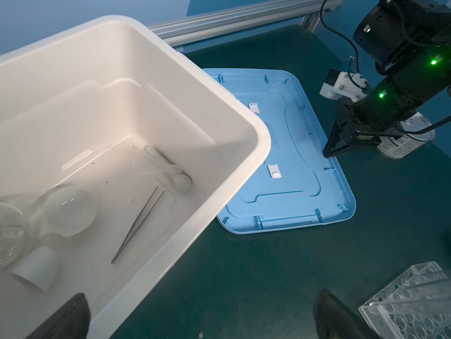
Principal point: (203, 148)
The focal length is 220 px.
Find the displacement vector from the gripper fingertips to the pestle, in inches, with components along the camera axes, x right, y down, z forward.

(-1.0, -1.4, 9.9)

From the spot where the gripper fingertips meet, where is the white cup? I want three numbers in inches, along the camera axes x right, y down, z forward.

(-7.3, 2.0, 6.4)

